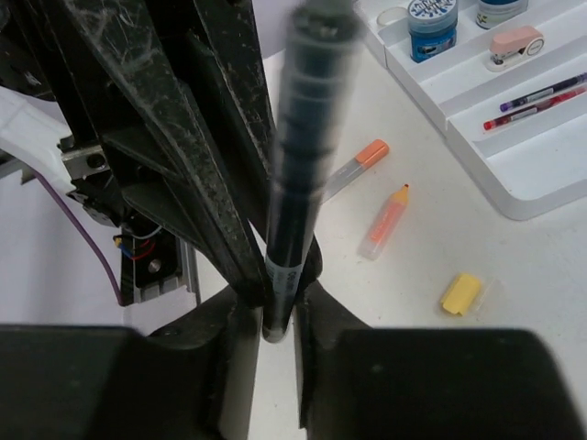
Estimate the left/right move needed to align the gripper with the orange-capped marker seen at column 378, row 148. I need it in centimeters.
11.3 centimeters right
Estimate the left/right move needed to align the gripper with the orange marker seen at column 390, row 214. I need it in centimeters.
11.6 centimeters right
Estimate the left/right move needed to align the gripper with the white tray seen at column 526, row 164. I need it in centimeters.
26.8 centimeters right
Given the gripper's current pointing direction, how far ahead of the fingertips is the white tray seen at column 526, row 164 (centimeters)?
~22.7 centimeters
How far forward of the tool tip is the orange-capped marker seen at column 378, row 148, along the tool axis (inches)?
~11.3 inches
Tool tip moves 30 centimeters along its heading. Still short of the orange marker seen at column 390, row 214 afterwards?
no
